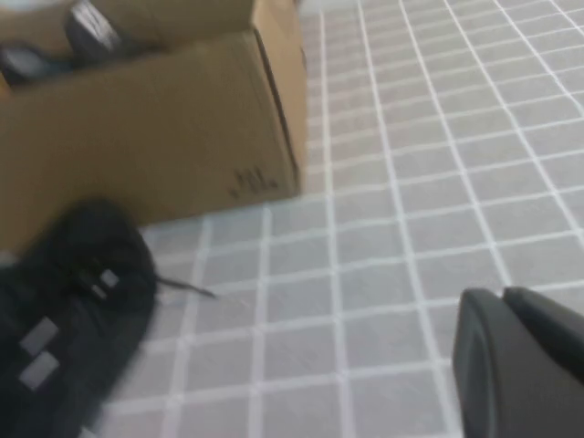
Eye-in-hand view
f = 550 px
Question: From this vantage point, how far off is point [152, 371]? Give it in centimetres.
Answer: 32.7 centimetres

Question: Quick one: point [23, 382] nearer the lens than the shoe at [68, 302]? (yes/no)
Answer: yes

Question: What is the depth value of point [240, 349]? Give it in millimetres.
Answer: 322 millimetres

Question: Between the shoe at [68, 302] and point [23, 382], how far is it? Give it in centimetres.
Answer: 5.6 centimetres

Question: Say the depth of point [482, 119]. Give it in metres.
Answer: 0.442 metres

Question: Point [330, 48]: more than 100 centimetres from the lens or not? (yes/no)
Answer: no

